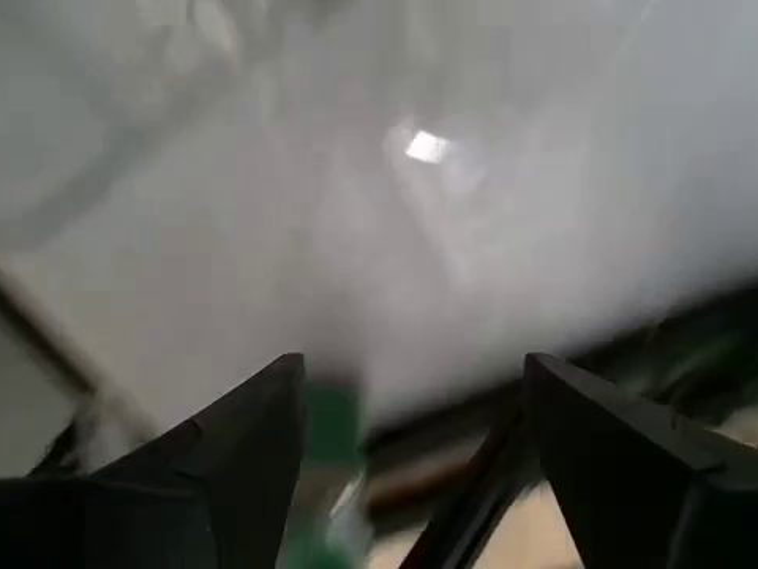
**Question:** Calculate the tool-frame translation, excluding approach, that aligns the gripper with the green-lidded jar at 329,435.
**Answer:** In the end effector's frame, pointing the fingers straight at the green-lidded jar at 329,435 calls for a shift of 3.2 centimeters left and 9.6 centimeters down.

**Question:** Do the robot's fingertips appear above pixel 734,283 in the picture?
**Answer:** No.

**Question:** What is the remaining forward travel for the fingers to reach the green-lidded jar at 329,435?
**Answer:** About 10.9 centimeters, forward only.

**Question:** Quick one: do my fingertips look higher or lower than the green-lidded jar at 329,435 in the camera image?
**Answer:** The fingertips are higher in the camera image.

